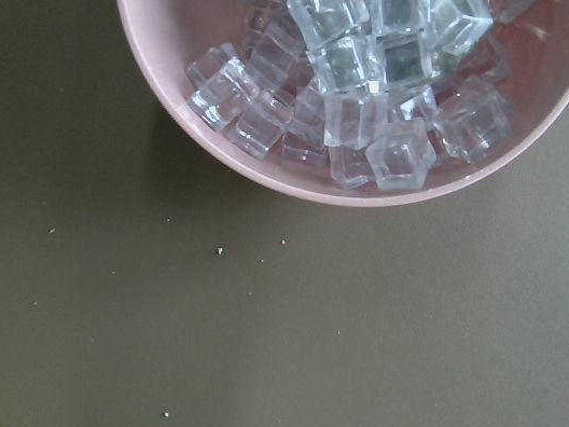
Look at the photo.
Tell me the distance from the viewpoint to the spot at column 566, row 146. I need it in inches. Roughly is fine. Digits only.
12
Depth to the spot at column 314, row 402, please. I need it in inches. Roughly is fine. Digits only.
12
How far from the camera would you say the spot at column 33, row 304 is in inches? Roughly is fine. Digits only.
12
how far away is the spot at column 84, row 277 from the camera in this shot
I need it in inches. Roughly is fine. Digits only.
12
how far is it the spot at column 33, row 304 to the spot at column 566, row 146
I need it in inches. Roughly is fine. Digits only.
13
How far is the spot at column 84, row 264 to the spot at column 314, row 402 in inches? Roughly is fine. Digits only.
6
